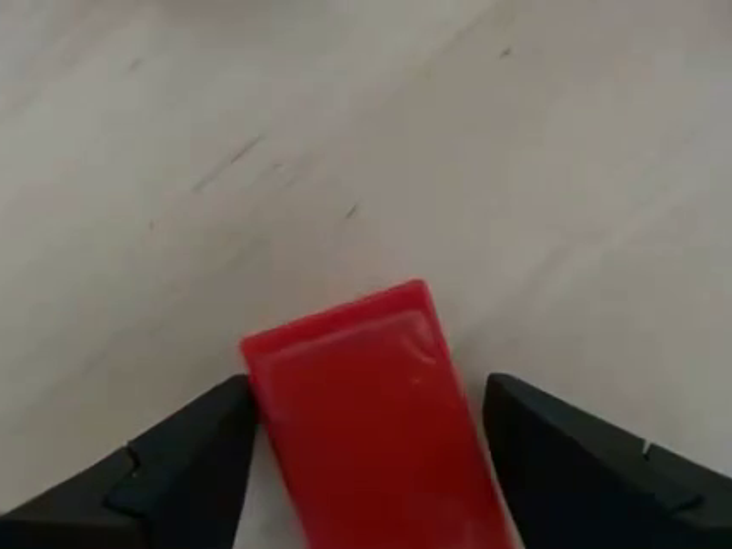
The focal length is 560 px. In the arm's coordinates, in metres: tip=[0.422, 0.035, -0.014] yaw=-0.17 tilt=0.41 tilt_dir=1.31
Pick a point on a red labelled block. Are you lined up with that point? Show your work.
Red labelled block: at (363, 404)
Where the gripper would land: (377, 399)
Gap right in the picture ≈ -0.005 m
Gap up in the picture ≈ 0.001 m
Picture right, in the arm's axes = (cos(yaw), sin(yaw)) = (cos(-0.17), sin(-0.17)) = (0.986, -0.169)
Picture up, in the arm's axes = (-sin(yaw), cos(yaw)) = (0.169, 0.986)
Move = gap right × picture right + gap up × picture up = -0.005 × (0.986, -0.169) + 0.001 × (0.169, 0.986) = (-0.005, 0.002) m
Target = tip + move = (0.422, 0.035) + (-0.005, 0.002) = (0.417, 0.037) m
Distance to move = √((-0.005)² + 0.002²) = 0.005 m
Lined up (within 0.02 m)? 0.005 < 0.02, so yes
